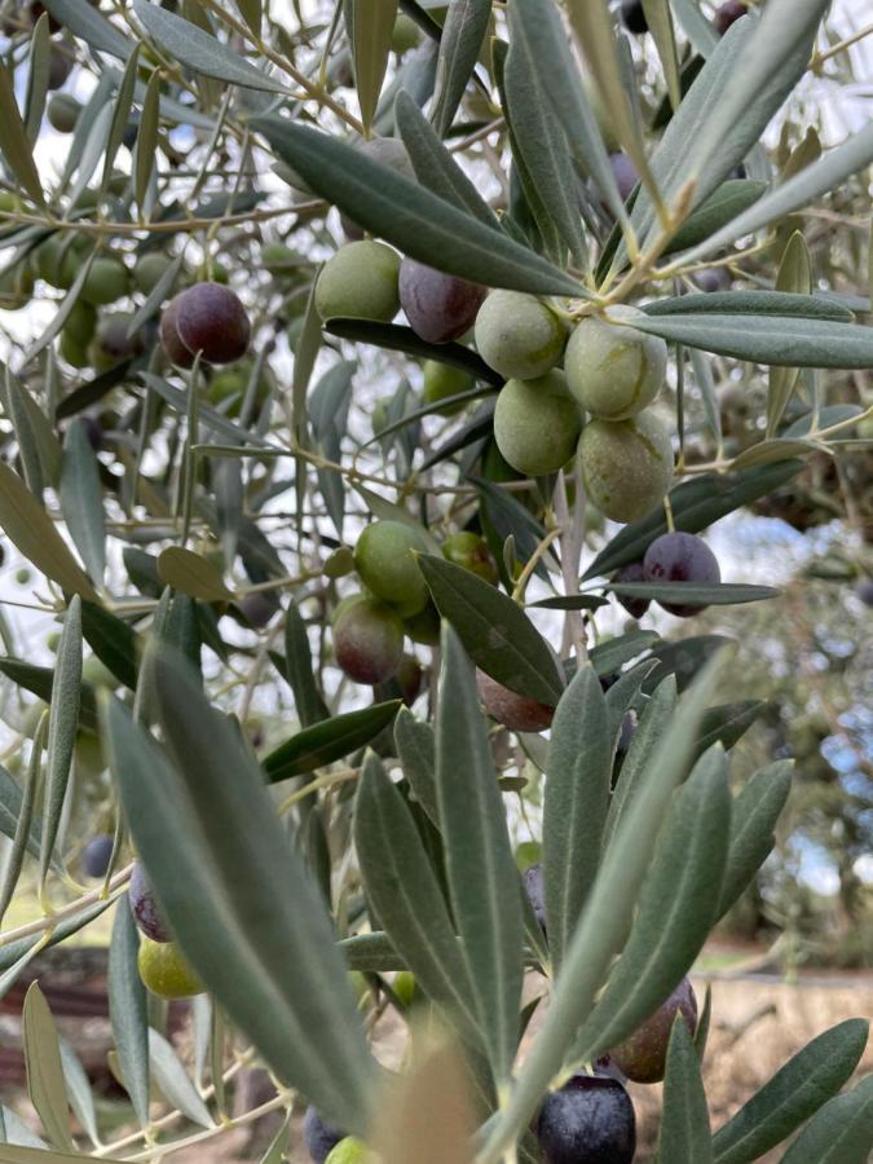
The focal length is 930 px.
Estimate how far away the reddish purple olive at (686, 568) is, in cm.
22.1
